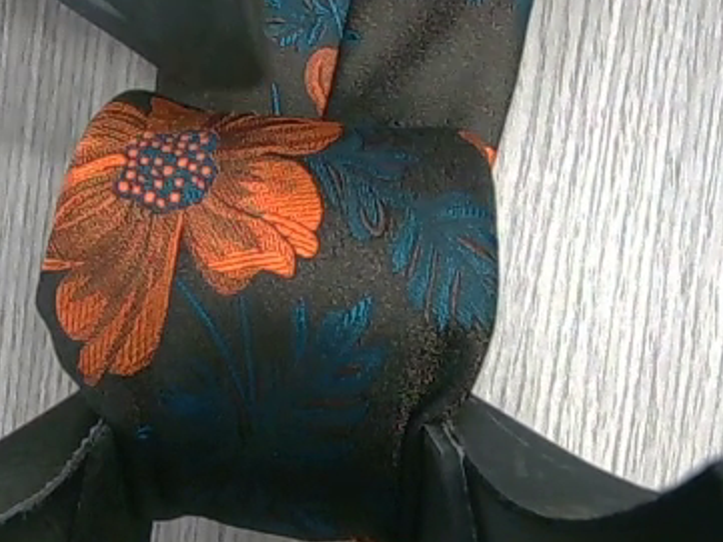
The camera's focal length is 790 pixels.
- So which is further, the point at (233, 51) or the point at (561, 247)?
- the point at (561, 247)
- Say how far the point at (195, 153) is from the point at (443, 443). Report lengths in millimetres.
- about 50 mm
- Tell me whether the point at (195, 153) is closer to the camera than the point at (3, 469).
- nope
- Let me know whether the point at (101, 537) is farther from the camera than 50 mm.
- yep
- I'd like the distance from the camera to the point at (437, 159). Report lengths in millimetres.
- about 111 mm
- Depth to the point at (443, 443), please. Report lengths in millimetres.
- about 95 mm
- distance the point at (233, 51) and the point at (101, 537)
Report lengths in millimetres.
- about 64 mm
